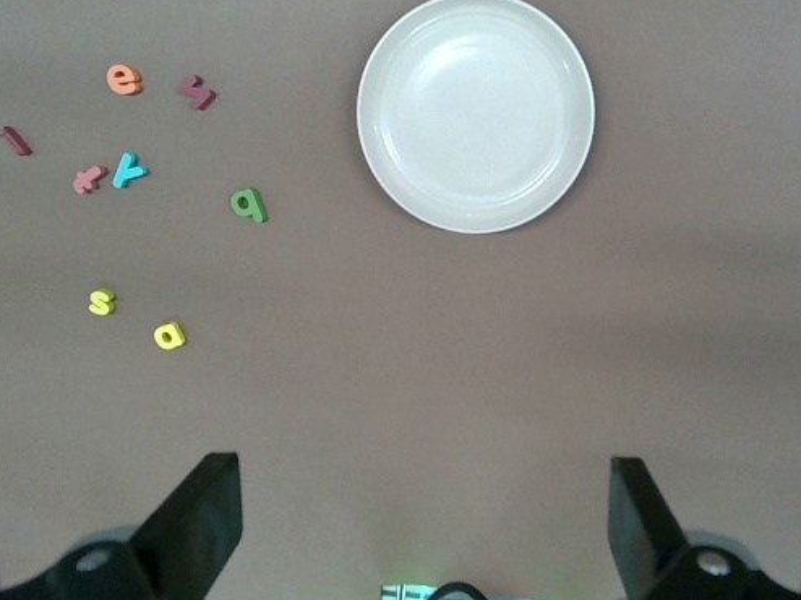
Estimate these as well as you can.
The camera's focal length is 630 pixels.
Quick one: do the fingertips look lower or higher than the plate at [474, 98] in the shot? lower
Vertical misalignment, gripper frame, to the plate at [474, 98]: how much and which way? up by 0.139 m
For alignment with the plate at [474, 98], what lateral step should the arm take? right by 0.016 m
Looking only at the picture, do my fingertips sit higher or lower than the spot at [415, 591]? higher
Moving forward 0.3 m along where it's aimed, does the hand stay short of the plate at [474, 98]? yes
